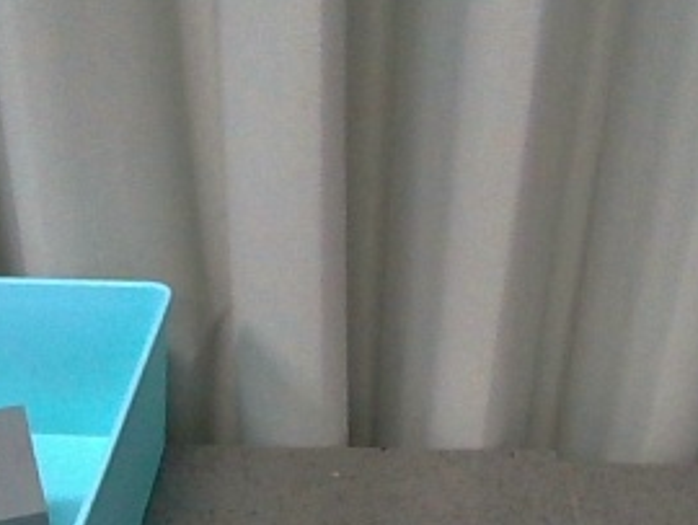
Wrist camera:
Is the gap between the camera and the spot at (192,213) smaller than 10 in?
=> no
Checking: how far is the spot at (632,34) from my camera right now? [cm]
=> 56.6 cm
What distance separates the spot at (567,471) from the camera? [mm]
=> 598 mm
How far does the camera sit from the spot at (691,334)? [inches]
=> 23.2 in
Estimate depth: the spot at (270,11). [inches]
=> 20.2 in
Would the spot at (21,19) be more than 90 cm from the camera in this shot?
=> no
